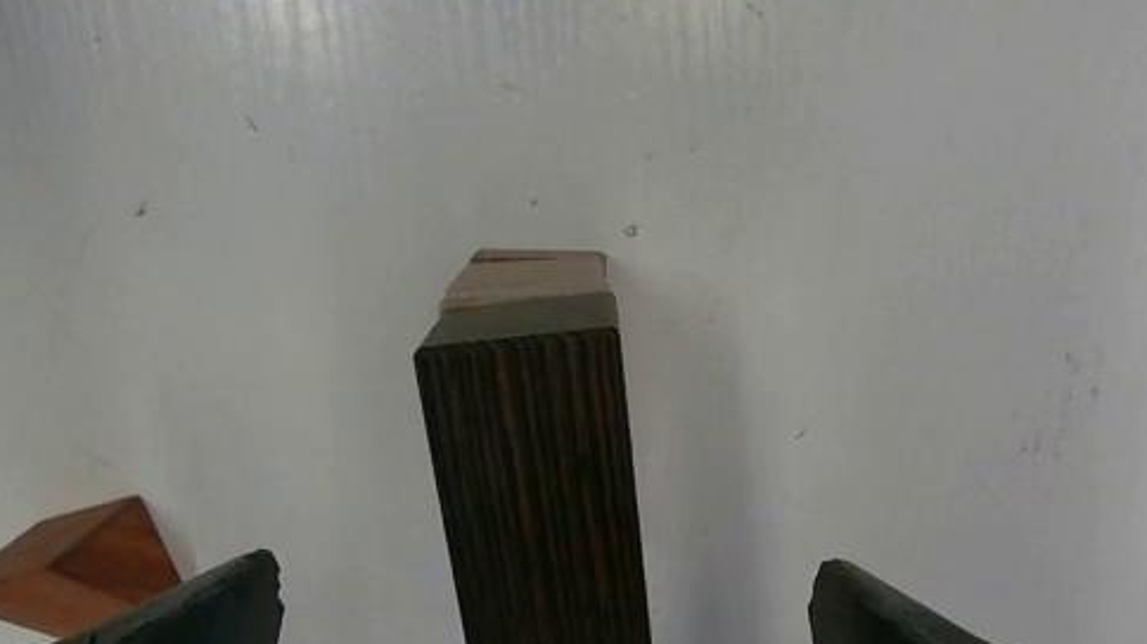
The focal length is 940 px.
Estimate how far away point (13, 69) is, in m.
0.201
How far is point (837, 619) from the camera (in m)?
0.134
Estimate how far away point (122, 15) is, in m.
0.197
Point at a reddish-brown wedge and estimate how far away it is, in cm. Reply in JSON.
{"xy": [65, 567], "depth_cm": 20.4}
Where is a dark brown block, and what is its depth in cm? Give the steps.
Pixel: (539, 491)
Endpoints: (436, 481), (632, 461)
Span in the image = sqrt((632 - 436)**2 + (481 - 461)**2) = 197 px
True span ~ 3.0 cm
Distance from the camera = focal length * true span / span in the image = 940 * 3.0 / 197 = 14.3 cm
